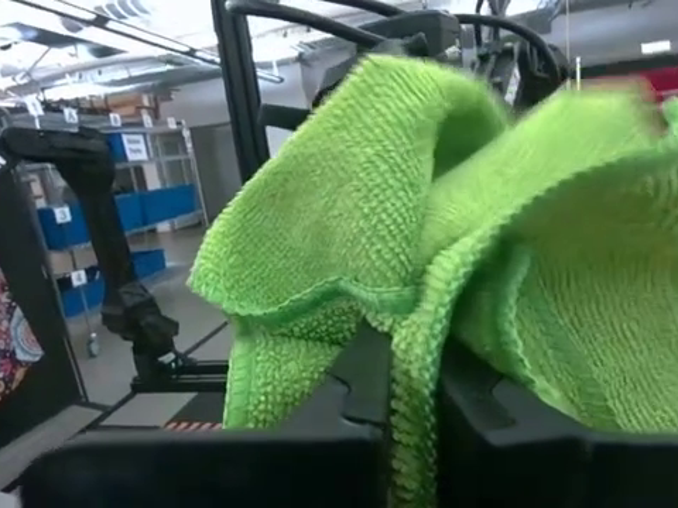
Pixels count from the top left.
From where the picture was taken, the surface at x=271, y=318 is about 4 inches away.
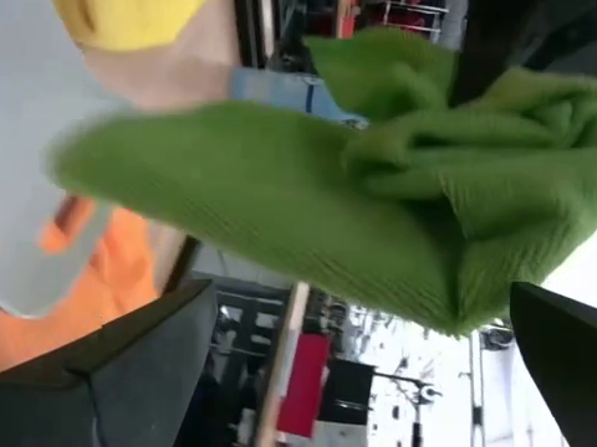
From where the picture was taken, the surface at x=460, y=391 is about 143 inches away.
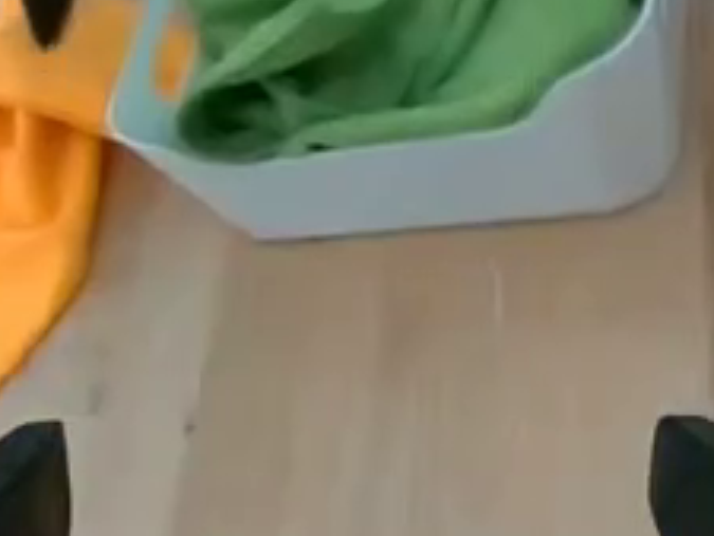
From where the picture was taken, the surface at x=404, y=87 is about 14 inches away.
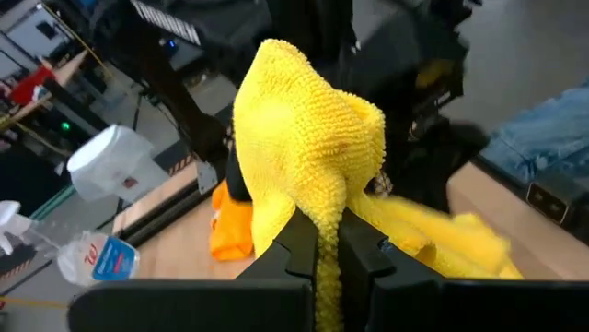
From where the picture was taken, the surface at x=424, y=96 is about 7 inches away.
